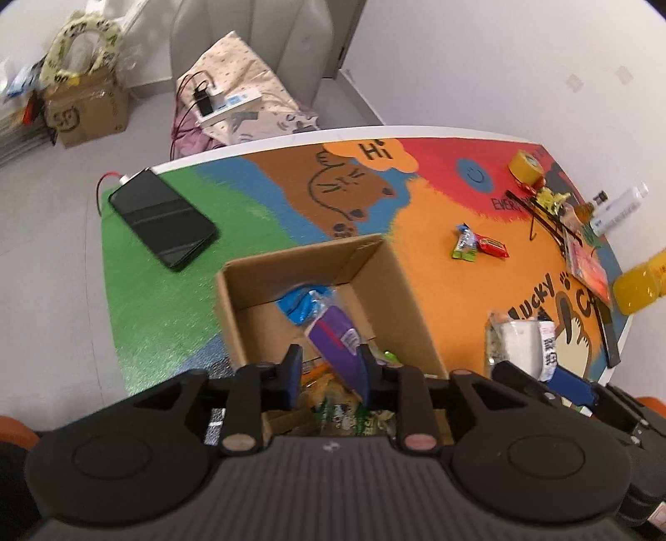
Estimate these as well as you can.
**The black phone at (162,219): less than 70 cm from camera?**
yes

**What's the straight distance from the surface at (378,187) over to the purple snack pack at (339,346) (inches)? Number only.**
11.1

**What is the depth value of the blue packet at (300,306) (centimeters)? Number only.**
30.8

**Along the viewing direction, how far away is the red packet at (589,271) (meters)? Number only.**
0.526

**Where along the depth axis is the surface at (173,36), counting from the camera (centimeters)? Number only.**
55.8

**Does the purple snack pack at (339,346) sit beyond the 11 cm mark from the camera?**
yes

